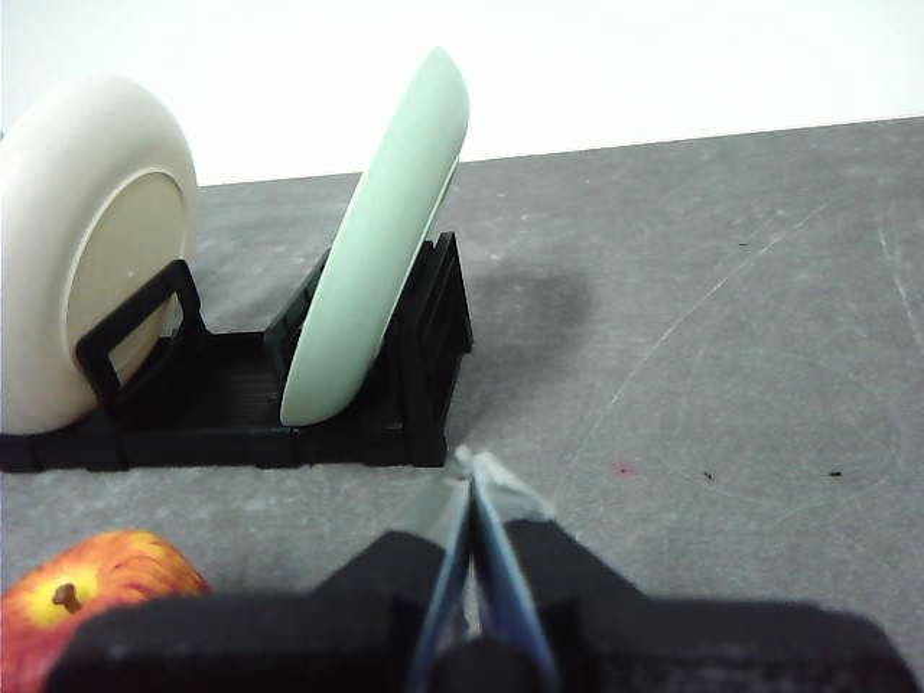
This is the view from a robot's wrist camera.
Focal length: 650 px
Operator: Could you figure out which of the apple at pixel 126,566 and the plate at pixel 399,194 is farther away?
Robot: The plate
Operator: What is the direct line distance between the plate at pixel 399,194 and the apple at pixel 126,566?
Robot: 0.157 m
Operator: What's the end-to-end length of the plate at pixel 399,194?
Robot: 0.175 m
